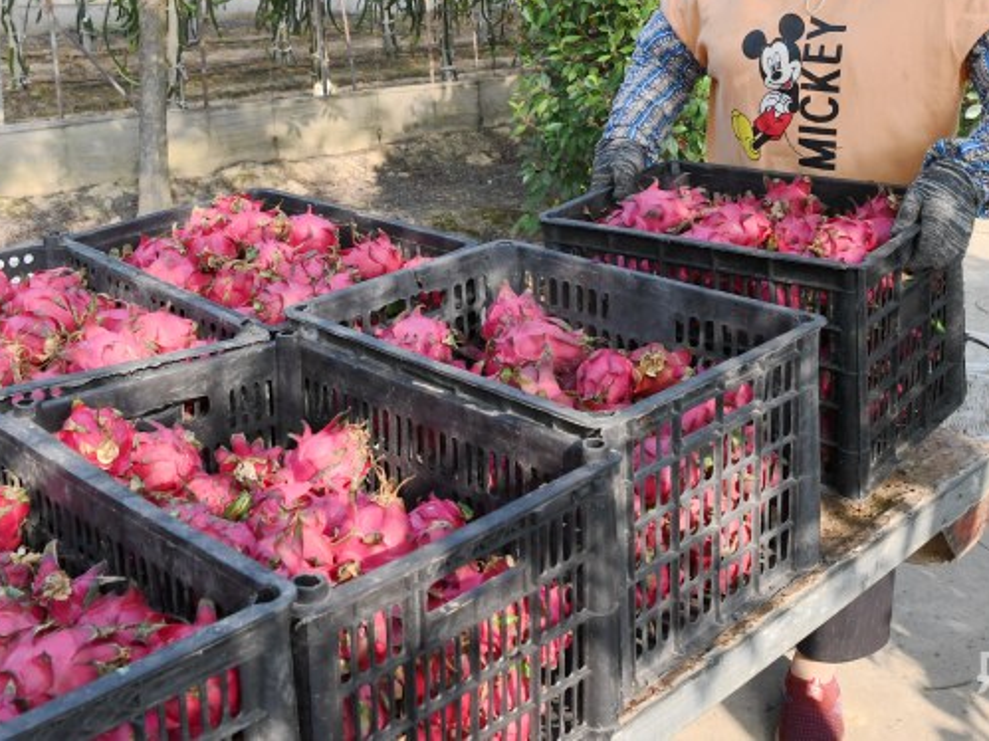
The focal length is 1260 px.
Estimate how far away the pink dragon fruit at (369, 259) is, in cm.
265.8
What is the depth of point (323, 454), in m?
1.762
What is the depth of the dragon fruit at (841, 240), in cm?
221.3
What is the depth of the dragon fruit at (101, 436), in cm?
173.7
